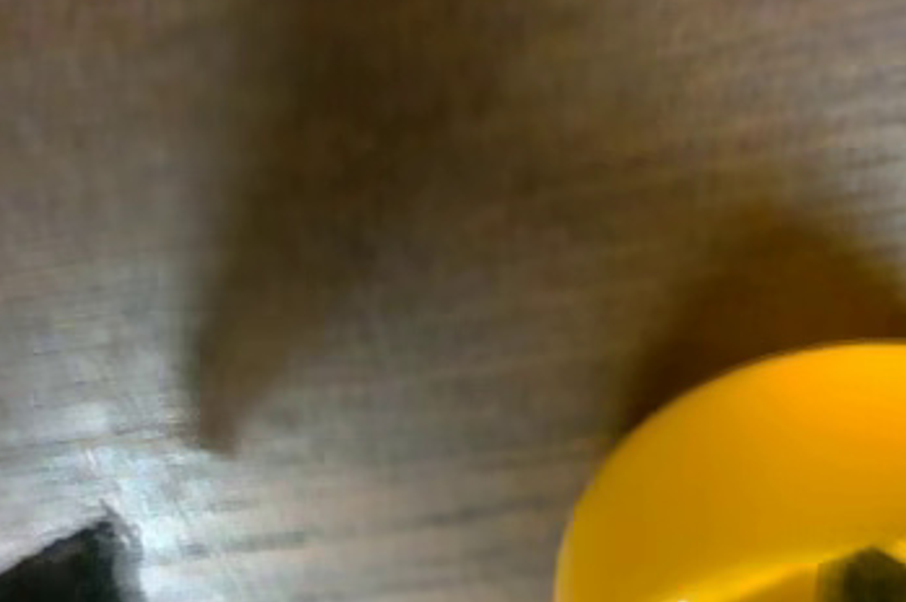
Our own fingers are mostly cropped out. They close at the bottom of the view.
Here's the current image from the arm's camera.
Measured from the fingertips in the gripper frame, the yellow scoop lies 3.4 cm right, 3.0 cm up and 1.5 cm back.
